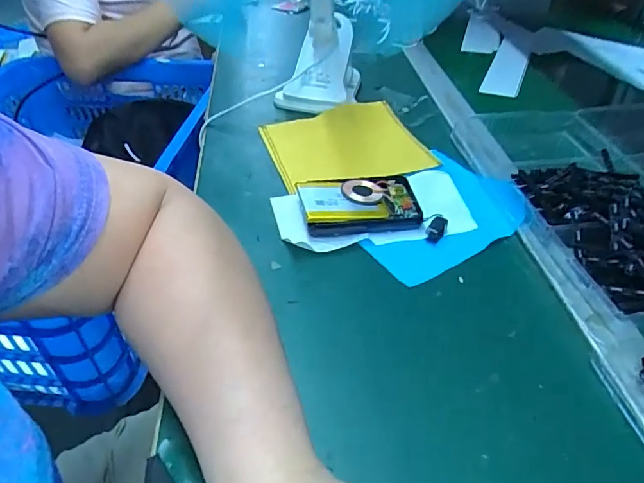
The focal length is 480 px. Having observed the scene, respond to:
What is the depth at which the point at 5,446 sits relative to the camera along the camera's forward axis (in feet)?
0.719

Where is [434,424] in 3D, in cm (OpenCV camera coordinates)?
(7.2, 11.6, 30.2)

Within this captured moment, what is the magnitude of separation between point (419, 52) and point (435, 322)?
589mm

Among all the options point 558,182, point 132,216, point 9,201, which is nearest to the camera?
point 9,201

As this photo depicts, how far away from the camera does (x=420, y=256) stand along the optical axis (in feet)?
1.372

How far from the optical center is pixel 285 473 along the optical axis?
22.3cm

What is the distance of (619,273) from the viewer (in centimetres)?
36.9

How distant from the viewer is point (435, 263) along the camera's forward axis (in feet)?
1.349

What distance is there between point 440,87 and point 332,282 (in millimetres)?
442

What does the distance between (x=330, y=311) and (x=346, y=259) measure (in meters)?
0.058

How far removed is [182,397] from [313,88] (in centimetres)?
44.9

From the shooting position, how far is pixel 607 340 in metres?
0.339

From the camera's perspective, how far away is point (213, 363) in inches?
10.15

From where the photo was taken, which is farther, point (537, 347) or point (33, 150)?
point (537, 347)

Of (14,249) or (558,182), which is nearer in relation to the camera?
(14,249)

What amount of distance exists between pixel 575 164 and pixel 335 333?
0.317 m

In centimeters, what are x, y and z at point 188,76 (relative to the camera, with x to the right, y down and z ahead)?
(-23.8, -29.4, 85.0)

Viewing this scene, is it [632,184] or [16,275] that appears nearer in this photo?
[16,275]

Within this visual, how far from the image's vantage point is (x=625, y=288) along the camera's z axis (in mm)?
366

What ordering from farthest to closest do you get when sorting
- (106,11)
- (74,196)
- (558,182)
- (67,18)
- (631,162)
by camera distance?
(106,11)
(67,18)
(631,162)
(558,182)
(74,196)

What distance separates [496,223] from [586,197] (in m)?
0.082

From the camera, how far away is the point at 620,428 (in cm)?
30.0

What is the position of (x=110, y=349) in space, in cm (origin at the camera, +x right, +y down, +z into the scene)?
(-22.8, 11.6, 51.3)
